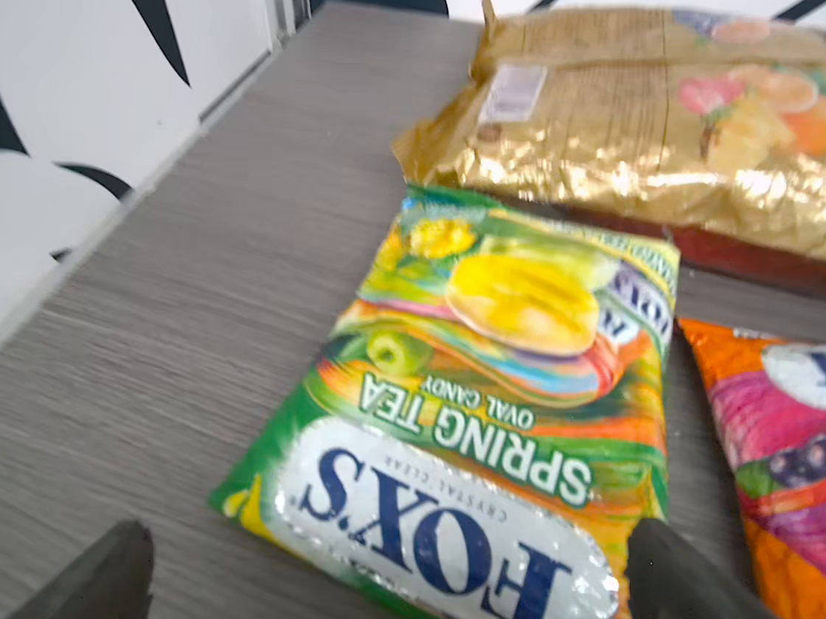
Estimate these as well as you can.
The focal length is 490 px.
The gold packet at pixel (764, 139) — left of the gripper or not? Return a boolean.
false

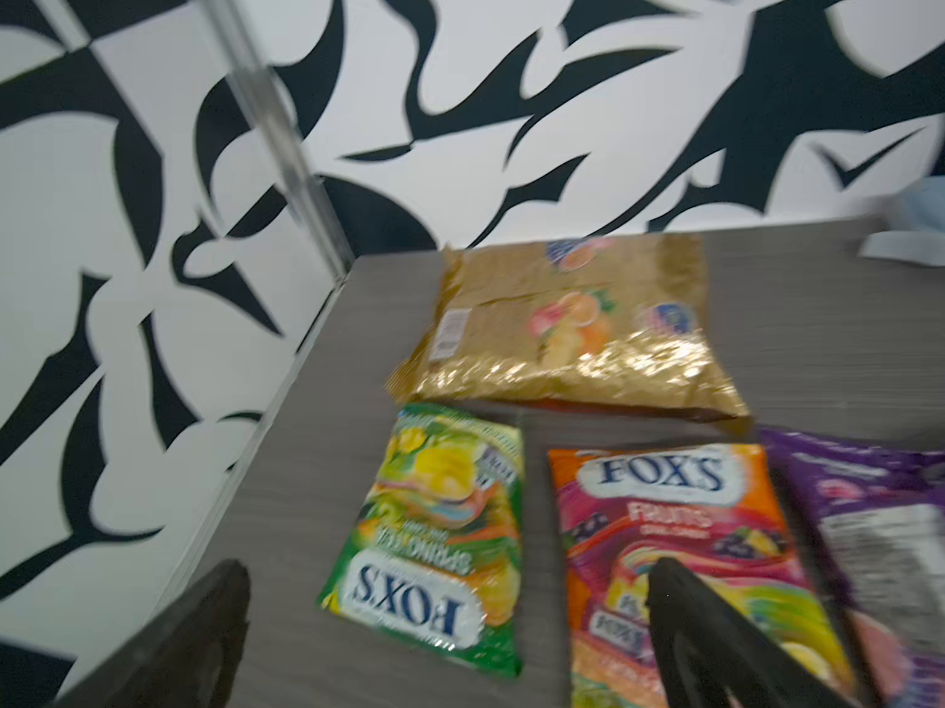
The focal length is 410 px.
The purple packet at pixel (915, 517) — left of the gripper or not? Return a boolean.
false

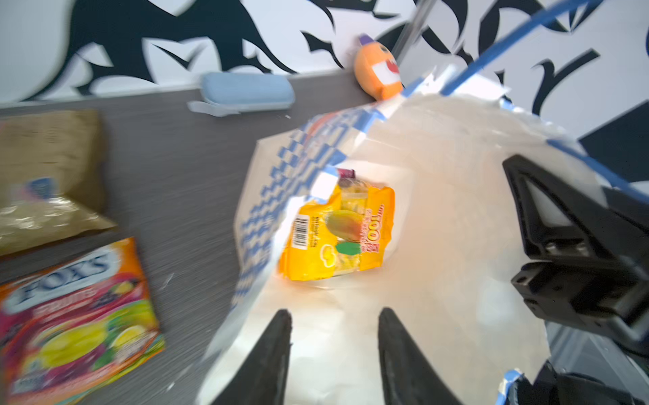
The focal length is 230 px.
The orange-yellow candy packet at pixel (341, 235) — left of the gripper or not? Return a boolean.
false

